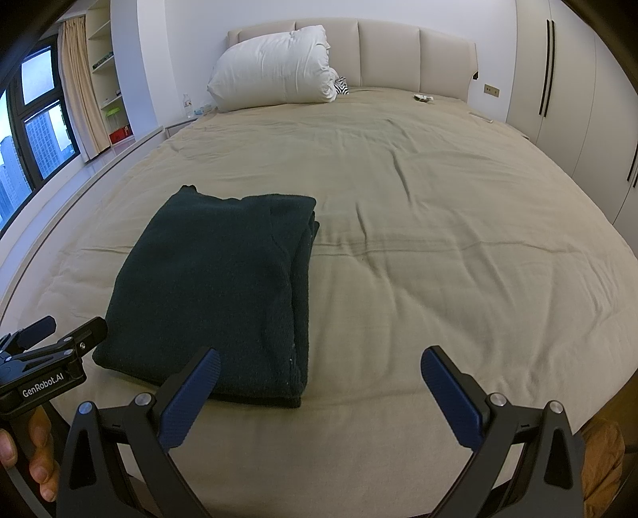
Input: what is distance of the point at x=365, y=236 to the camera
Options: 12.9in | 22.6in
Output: 12.9in
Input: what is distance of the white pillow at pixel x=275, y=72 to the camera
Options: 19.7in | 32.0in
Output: 32.0in
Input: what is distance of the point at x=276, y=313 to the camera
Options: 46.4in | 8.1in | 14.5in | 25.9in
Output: 8.1in
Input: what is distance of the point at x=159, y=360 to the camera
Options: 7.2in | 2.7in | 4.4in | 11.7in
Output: 7.2in
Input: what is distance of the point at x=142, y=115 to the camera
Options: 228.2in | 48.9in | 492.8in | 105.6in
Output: 48.9in
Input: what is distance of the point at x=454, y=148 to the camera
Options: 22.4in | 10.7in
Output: 22.4in
